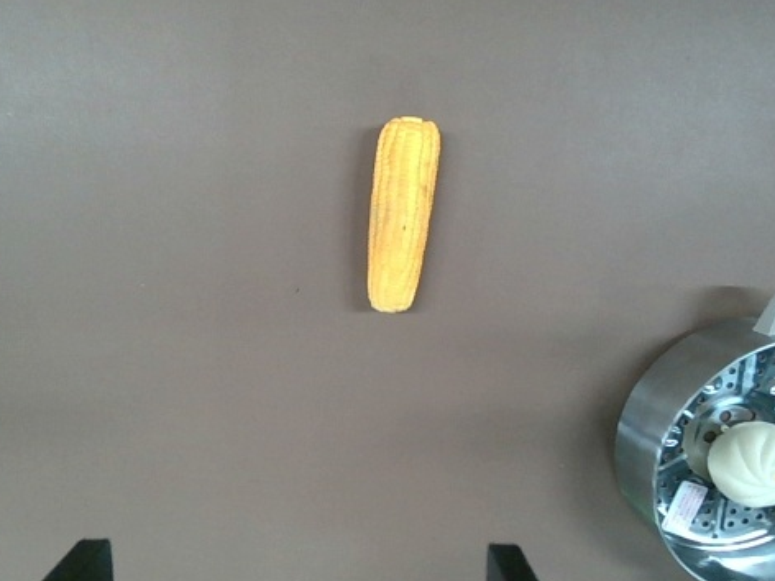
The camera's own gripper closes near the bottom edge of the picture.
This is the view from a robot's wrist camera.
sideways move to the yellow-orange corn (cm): right by 5.9
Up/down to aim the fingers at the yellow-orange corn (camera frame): up
